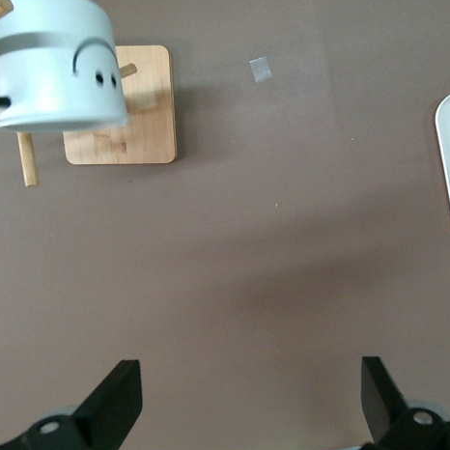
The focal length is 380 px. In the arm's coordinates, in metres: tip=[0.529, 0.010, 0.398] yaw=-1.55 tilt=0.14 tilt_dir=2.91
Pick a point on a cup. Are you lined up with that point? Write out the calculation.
Cup: pixel (57, 62)
Spot straight below the gripper: (279, 207)
Offset right in the image ≈ -0.137 m
Offset up in the image ≈ 0.151 m
Image right, in the arm's axes = (cos(yaw), sin(yaw)) = (cos(-1.55), sin(-1.55)) = (0.021, -1.000)
Image up, in the arm's axes = (-sin(yaw), cos(yaw)) = (1.000, 0.021)
Move = offset right × image right + offset up × image up = -0.137 × (0.021, -1.000) + 0.151 × (1.000, 0.021) = (0.148, 0.140) m
Goal = tip + move = (0.529, 0.010) + (0.148, 0.140) = (0.677, 0.150) m
Length of the move = √(0.148² + 0.140²) = 0.204 m
Lined up (within 0.02 m)? 0.204 ≥ 0.02, so no
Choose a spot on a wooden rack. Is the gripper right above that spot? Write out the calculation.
Wooden rack: pixel (154, 120)
Spot straight below the gripper: (279, 207)
Offset right in the image ≈ -0.173 m
Offset up in the image ≈ 0.128 m
Image right, in the arm's axes = (cos(yaw), sin(yaw)) = (cos(-1.55), sin(-1.55)) = (0.021, -1.000)
Image up, in the arm's axes = (-sin(yaw), cos(yaw)) = (1.000, 0.021)
Move = offset right × image right + offset up × image up = -0.173 × (0.021, -1.000) + 0.128 × (1.000, 0.021) = (0.124, 0.176) m
Goal = tip + move = (0.529, 0.010) + (0.124, 0.176) = (0.653, 0.186) m
Length of the move = √(0.124² + 0.176²) = 0.215 m
Lined up (within 0.02 m)? 0.215 ≥ 0.02, so no
